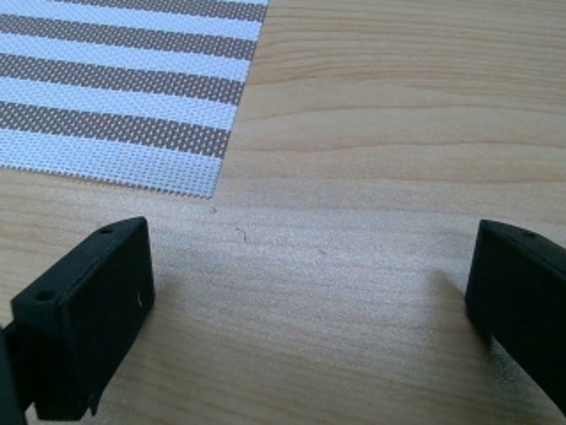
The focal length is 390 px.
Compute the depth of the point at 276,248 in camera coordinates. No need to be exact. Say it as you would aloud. one hundred seven millimetres
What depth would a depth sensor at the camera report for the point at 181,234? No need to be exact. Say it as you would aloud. one hundred nine millimetres
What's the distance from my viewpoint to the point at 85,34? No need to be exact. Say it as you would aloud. one hundred forty-nine millimetres
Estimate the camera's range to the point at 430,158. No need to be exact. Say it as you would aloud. one hundred twenty-three millimetres
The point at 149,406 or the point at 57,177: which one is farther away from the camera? the point at 57,177
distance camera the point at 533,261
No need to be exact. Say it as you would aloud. seventy millimetres
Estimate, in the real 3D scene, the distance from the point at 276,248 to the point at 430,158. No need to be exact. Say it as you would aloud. fifty-eight millimetres
